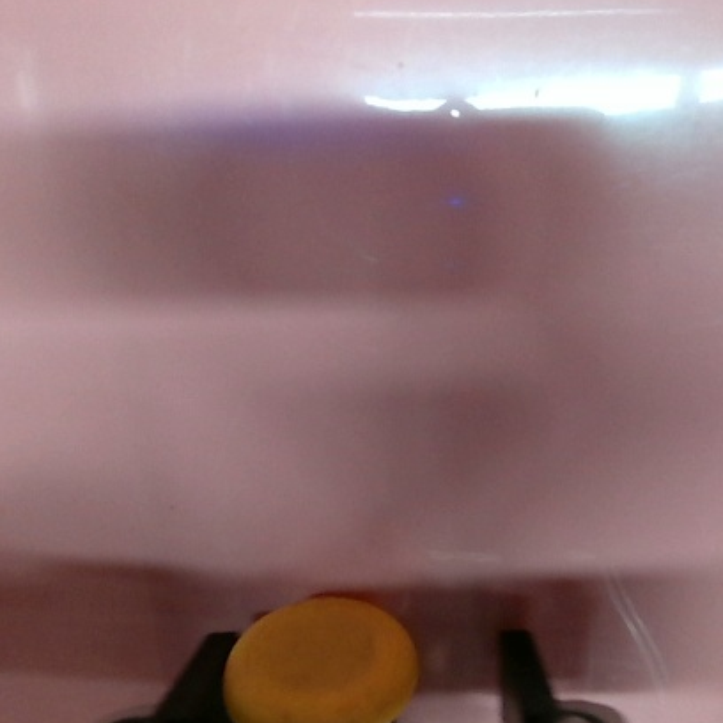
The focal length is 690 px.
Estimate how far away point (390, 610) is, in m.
0.159
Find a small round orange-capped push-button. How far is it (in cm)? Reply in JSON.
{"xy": [323, 674], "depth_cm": 13.8}
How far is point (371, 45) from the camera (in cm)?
11.7
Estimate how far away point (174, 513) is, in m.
0.154
